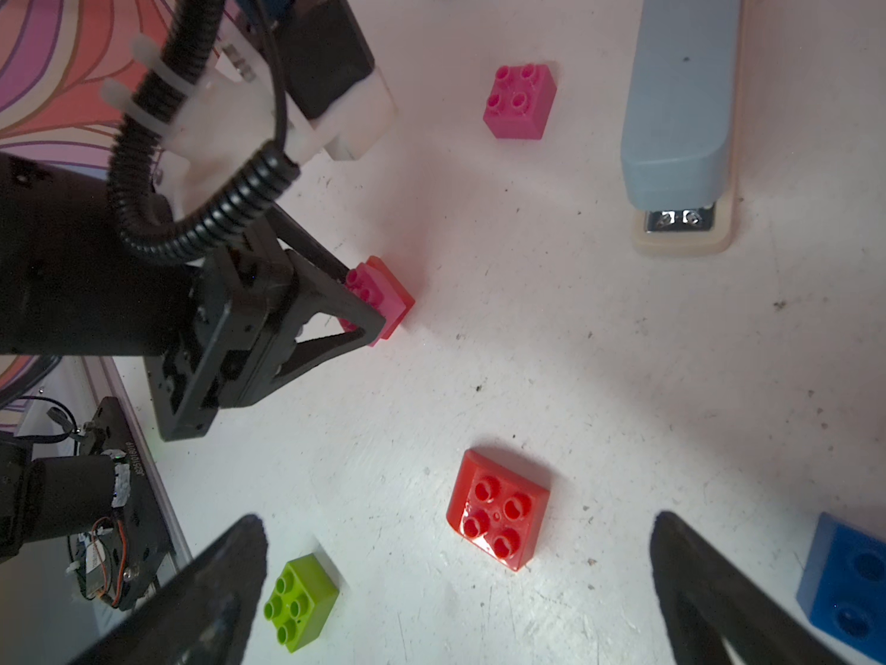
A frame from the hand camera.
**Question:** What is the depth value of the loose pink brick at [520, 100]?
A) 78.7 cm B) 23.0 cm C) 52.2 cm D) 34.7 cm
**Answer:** B

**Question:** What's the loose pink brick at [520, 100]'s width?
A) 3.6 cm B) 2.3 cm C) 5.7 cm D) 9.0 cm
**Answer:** A

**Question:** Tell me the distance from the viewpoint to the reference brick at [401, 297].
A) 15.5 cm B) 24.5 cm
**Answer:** B

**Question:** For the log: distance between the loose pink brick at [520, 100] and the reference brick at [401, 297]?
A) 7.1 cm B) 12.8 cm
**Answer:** B

